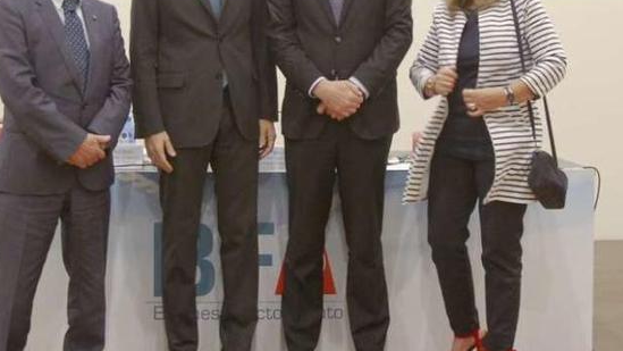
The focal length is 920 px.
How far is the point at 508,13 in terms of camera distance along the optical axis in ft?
8.59

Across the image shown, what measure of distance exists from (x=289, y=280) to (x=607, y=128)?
314cm

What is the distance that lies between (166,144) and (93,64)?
12.2 inches

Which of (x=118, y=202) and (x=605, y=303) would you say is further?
(x=605, y=303)

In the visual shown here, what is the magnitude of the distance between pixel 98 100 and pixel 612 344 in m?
2.00

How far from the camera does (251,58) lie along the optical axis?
2.71 metres

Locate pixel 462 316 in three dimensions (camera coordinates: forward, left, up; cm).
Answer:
(290, -47, -44)

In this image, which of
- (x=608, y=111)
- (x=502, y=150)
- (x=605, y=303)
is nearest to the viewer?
(x=502, y=150)

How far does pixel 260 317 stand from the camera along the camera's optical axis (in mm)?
3076

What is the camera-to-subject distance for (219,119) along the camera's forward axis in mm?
2647

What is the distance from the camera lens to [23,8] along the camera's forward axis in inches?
95.7

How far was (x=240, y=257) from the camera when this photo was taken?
2.74m

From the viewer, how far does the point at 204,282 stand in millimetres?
3036

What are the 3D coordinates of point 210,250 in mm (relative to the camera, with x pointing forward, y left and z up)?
(3041, 335, -248)

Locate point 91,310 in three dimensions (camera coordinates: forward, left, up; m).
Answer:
(2.61, 0.63, -0.38)

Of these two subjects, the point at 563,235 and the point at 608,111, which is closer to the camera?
the point at 563,235

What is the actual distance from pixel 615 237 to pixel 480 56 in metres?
3.15

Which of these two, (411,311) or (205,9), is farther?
(411,311)

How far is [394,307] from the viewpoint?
3109mm

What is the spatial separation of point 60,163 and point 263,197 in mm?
789

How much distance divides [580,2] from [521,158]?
9.59 ft

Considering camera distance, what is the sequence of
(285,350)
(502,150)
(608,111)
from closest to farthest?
(502,150)
(285,350)
(608,111)

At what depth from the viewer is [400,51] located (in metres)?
2.65
